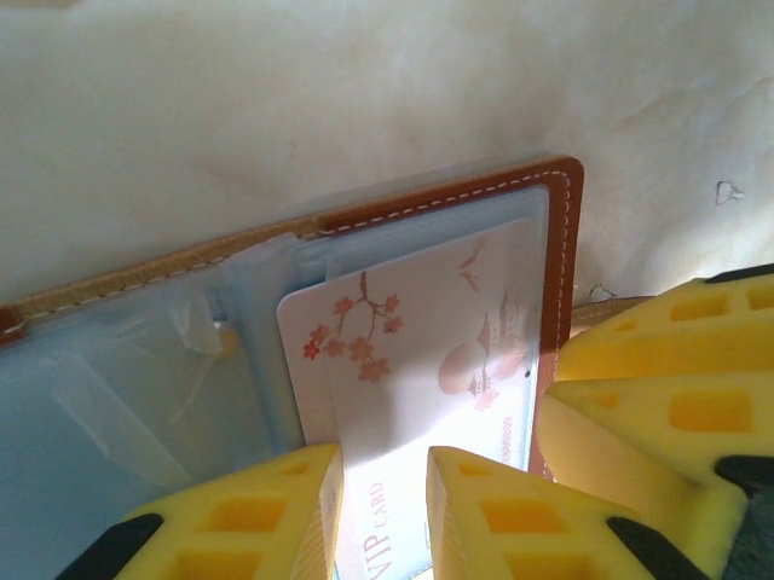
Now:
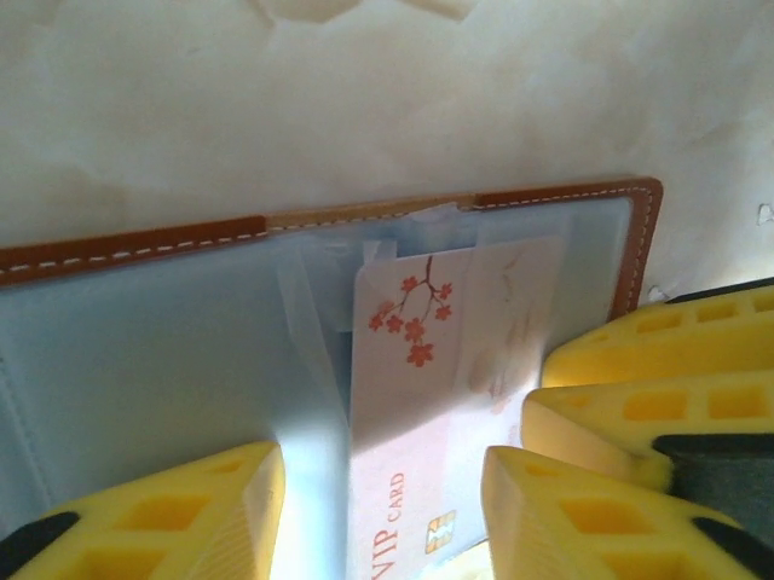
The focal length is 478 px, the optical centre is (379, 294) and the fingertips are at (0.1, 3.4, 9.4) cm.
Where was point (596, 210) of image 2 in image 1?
[509, 204]
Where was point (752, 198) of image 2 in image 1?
[709, 176]
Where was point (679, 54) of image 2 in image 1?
[598, 16]
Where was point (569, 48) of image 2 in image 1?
[447, 16]
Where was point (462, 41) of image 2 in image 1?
[288, 18]
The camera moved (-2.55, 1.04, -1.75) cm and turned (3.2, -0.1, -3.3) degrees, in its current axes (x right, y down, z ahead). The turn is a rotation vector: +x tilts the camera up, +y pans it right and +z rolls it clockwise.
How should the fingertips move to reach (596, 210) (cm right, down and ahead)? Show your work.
Match in image 1: (509, 204)
Lens distortion: small
With the camera's turn undone = (509, 204) rotated by (-3.2, 0.1, 3.3) degrees = (513, 239)
Shift in x = 513 - 596 = -83 px
Pixels from centre = 513 - 379 = 134 px
Depth = (focal length * move right - pixels from centre * move ahead) / shift = (478 * (-2.55) - 134 * (-1.75)) / (-83) = (-1218.9 - (-234.5)) / (-83) = -984.4 / (-83) = 11.9 cm
Right of the camera = (x - centre x) * depth / focal length = (596 - 379) * 11.9 / 478 = 5.4 cm
Down from the camera = (y - centre y) * depth / focal length = (210 - 294) * 11.9 / 478 = -2.1 cm
Offset = (right, down, depth) - fingertips = (5.4, -2.1, 11.9) - (0.1, 3.4, 9.4) = (5.3, -5.5, 2.5) cm
If I closed now, would that point be between the fingertips? no
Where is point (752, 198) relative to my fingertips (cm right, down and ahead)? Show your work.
Match in image 1: (709, 176)
Lens distortion: small
With the camera's turn undone = (709, 176) rotated by (-3.2, 0.1, 3.3) degrees = (712, 223)
Shift in x = 712 - 752 = -40 px
Pixels from centre = 712 - 379 = 333 px
Depth = (focal length * move right - pixels from centre * move ahead) / shift = (478 * (-2.55) - 333 * (-1.75)) / (-40) = (-1218.9 - (-582.75)) / (-40) = -636.15 / (-40) = 15.9 cm
Right of the camera ≈ 12.6 cm
Down from the camera ≈ -3.2 cm
Offset = (right, down, depth) - fingertips = (12.6, -3.2, 15.9) - (0.1, 3.4, 9.4) = (12.5, -6.6, 6.5) cm
If I closed now, would that point be between the fingertips? no
